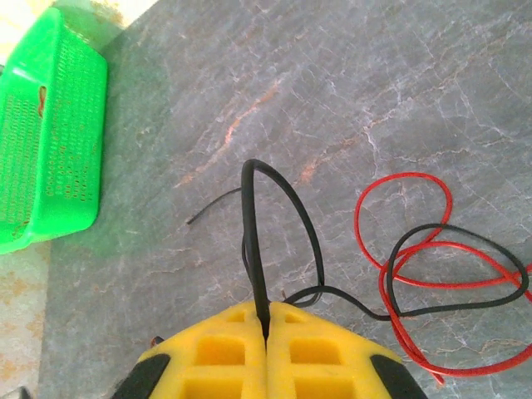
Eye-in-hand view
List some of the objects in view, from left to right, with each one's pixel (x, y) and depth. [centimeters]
1. green plastic basket: [53, 85]; 44.8 cm
2. red cord: [401, 335]; 22.3 cm

